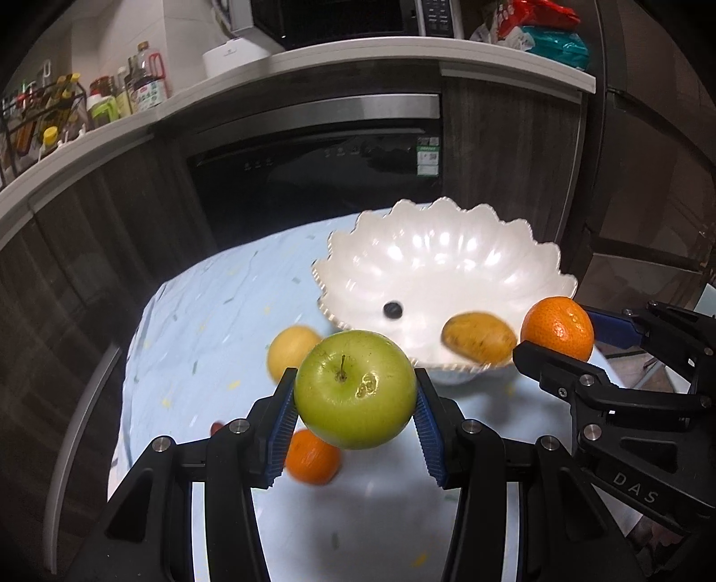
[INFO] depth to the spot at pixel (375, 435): 8.7 centimetres
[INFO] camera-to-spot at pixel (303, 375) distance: 9.5 centimetres
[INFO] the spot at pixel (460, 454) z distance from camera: 6.8 centimetres
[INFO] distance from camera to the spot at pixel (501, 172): 46.5 centimetres
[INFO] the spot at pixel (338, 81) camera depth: 38.4 centimetres
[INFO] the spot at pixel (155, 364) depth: 28.1 centimetres
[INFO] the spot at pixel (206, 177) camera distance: 55.1 centimetres
